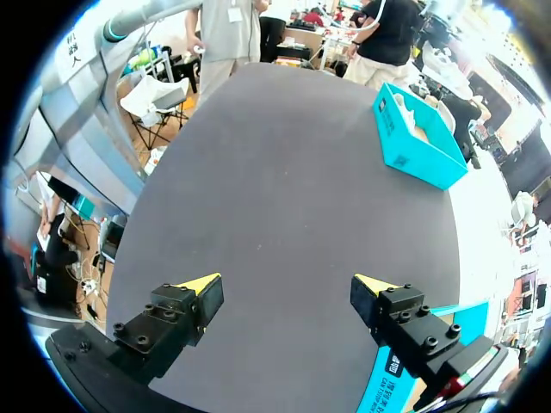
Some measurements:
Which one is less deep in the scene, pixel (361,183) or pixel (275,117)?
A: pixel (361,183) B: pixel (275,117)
A: pixel (361,183)
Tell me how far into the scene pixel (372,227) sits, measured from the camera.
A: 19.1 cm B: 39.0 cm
B: 39.0 cm
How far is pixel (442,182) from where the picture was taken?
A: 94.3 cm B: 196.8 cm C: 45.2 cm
C: 45.2 cm
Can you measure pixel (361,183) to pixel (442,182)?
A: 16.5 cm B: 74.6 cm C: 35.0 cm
C: 35.0 cm
